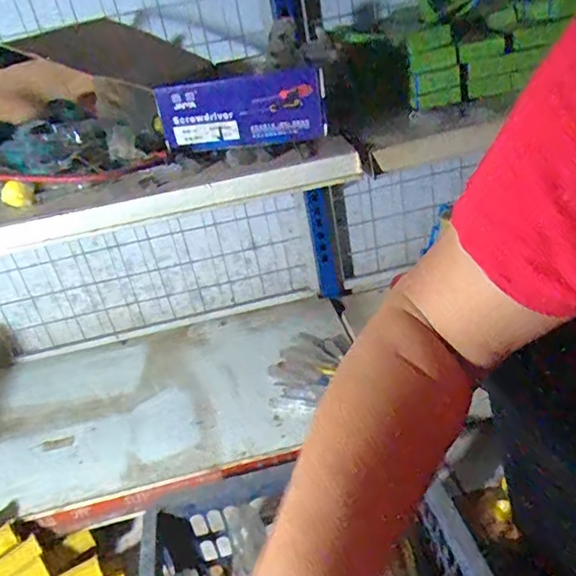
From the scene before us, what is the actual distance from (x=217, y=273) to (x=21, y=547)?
22.53 inches

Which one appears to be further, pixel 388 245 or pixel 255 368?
pixel 388 245

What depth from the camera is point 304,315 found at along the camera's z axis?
3.333 ft

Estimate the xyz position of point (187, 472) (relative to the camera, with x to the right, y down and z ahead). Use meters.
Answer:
(-0.134, 0.246, 0.712)

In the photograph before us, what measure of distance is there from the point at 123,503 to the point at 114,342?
1.367 feet

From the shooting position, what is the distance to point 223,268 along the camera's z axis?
1.065 meters

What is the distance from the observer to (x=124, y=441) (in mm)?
792

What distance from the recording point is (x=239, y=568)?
21.13 inches

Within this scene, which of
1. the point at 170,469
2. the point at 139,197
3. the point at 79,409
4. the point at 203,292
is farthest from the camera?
the point at 203,292

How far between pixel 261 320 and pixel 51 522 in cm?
48.1

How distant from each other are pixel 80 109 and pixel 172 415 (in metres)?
0.458

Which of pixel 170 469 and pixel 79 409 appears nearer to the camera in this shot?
pixel 170 469

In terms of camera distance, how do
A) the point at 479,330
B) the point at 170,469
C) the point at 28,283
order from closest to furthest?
the point at 479,330 → the point at 170,469 → the point at 28,283

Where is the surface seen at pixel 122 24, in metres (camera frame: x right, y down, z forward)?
(-0.244, -0.388, 0.784)

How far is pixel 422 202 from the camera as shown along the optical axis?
3.482ft

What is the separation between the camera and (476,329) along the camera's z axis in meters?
0.320

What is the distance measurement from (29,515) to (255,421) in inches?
12.39

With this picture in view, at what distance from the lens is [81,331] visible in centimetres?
104.6

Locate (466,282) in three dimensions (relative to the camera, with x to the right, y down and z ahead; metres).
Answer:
(0.107, -0.003, 0.320)

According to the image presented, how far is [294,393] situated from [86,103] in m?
0.515

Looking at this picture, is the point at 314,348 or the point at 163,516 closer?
the point at 163,516

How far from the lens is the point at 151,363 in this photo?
937 millimetres

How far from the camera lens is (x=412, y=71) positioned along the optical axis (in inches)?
25.90
